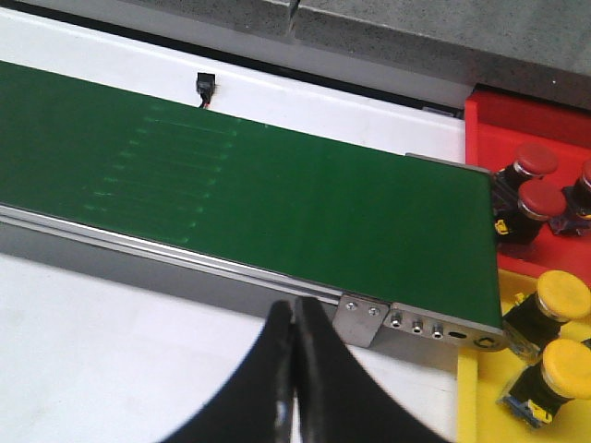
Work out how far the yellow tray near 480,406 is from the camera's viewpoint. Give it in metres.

about 0.337 metres

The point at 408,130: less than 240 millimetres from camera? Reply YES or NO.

NO

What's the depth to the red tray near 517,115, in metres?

about 0.529 metres

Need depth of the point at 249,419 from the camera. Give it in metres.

about 0.066 metres

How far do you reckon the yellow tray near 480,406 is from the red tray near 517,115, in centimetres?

about 34.1 centimetres

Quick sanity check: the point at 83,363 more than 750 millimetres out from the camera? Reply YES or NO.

NO

